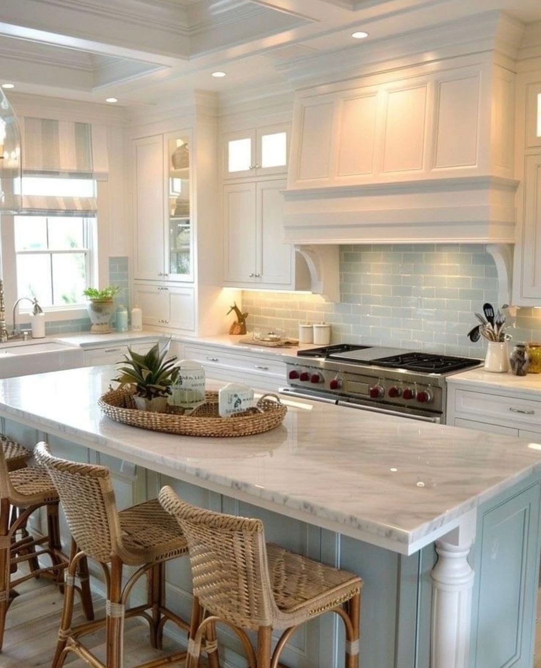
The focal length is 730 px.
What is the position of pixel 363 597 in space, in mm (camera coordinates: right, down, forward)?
(283, 801, 2207)

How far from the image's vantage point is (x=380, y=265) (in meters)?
4.93

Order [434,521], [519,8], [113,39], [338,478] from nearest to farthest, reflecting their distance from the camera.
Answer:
[434,521]
[338,478]
[519,8]
[113,39]

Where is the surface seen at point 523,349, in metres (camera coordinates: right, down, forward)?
(1.38, 0.09, 3.95)

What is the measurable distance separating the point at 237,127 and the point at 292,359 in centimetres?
189

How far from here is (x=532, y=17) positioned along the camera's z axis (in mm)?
3727

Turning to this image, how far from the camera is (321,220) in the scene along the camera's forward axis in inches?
181

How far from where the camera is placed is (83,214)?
5953mm

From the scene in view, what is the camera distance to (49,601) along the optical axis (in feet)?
11.0

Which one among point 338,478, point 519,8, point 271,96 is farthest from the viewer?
point 271,96

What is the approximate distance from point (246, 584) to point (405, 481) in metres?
0.54

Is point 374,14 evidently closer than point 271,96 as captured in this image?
Yes

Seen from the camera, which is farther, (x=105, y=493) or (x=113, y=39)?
(x=113, y=39)

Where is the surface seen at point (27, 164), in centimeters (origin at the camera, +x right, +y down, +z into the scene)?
(-185, -129, 552)

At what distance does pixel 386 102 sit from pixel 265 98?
123 cm

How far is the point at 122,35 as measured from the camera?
429 cm

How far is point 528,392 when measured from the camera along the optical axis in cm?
365

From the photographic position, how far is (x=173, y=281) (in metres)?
5.86

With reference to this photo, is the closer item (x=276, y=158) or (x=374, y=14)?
(x=374, y=14)

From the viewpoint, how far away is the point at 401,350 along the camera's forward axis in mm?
4801

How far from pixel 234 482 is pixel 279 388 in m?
2.79

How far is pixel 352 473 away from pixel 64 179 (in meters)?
4.41

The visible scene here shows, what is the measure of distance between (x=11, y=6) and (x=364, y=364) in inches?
111
